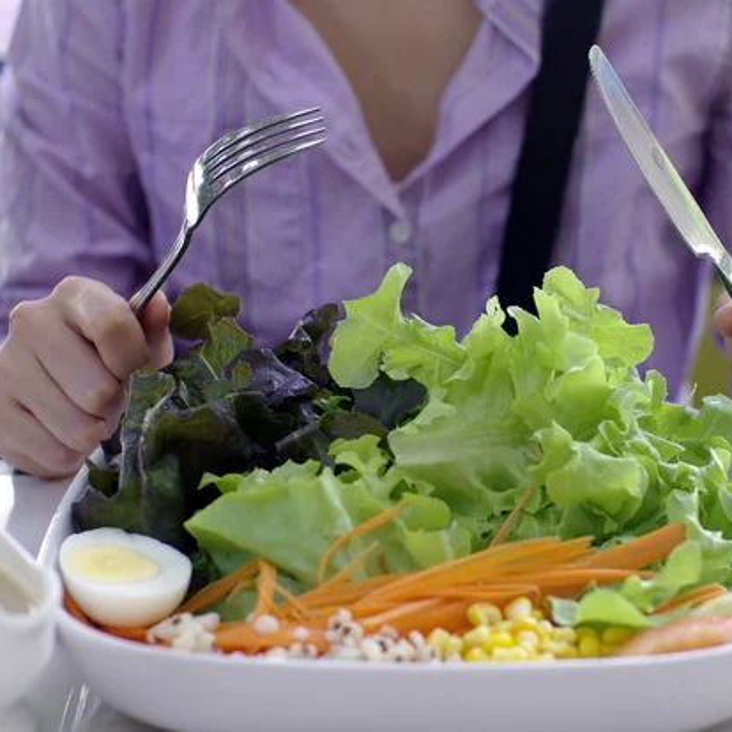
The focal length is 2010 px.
Is the boiled egg half located at [124, 577] more than 1 meter from where the picture was taken? (Y/N)
N.
Let me check the distance from the knife located at [671, 188] to the fork located at [230, 174].
Around 0.205 meters.
Distance of the knife located at [671, 188] from the lens?
About 0.853 meters from the camera.
Distance of the fork located at [230, 174] from the lens?
About 0.918 meters from the camera.
I wonder if the salad located at [425, 492] is further away from the camera than the surface at [18, 363]. (Y/N)
N.
How far is the surface at [483, 183] from me, looking through this camera?
I'd estimate 1.163 meters.
Give me the depth of the surface at [179, 138].
Close to 1.174 meters.
What distance separates the surface at [193, 115] from the camera?
The surface at [193, 115] sits about 1.170 meters away.
